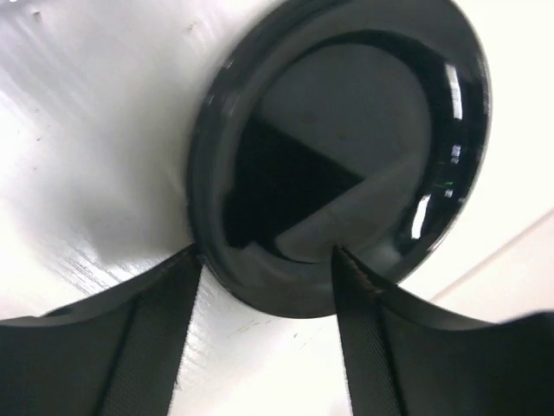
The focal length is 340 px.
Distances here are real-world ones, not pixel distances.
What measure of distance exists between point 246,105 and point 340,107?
0.131 ft

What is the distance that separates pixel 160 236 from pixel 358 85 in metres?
0.101

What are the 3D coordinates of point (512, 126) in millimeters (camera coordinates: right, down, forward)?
(139, -50, 198)

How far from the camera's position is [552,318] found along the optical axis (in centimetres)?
3.4

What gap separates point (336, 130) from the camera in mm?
140

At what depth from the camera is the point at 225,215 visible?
0.444ft

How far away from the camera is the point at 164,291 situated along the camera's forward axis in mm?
92

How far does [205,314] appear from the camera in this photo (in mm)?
166

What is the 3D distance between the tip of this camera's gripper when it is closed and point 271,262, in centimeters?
1.0

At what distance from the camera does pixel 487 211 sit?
222 mm

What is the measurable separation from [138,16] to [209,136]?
4.3cm

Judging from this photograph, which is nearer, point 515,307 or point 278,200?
point 278,200

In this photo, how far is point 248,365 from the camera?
7.64 inches

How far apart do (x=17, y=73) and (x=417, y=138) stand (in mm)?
156

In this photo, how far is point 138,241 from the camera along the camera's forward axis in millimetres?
137

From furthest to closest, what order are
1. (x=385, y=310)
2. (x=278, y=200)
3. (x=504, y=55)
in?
(x=504, y=55) → (x=278, y=200) → (x=385, y=310)

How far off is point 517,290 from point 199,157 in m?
0.297

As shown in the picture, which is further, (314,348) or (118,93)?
(314,348)

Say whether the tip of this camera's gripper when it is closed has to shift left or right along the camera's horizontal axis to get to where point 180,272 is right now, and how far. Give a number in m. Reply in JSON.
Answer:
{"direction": "left", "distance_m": 0.026}

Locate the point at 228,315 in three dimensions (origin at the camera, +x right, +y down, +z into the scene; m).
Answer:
(-0.024, 0.053, 0.172)

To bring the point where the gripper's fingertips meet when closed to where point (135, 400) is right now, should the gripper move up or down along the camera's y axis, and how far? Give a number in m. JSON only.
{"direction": "down", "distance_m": 0.025}

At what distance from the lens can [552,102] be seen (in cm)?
20.4

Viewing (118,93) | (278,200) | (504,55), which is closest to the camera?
(118,93)

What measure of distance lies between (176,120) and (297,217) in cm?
6.4

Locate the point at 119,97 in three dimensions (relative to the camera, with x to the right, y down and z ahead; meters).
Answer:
(-0.053, -0.038, 0.114)

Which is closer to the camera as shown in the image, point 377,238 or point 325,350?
point 377,238

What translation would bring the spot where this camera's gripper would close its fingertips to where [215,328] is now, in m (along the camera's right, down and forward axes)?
(-0.025, 0.043, 0.023)
